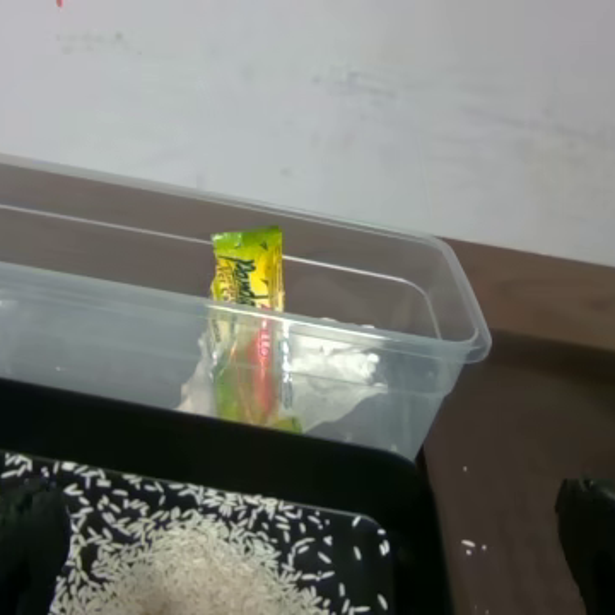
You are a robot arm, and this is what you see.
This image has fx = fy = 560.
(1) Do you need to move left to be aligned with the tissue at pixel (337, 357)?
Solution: no
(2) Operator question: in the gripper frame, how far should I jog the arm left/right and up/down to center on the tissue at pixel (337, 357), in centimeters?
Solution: right: 1.3 centimeters; down: 6.0 centimeters
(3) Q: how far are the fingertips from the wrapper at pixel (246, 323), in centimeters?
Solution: 15.7 centimeters
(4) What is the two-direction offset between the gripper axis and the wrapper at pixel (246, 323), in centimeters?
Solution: left: 2.8 centimeters; down: 4.3 centimeters
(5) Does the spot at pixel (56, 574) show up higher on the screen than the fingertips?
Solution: no
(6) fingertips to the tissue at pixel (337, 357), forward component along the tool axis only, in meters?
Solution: 0.148 meters
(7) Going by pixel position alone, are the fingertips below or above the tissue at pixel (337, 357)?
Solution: below
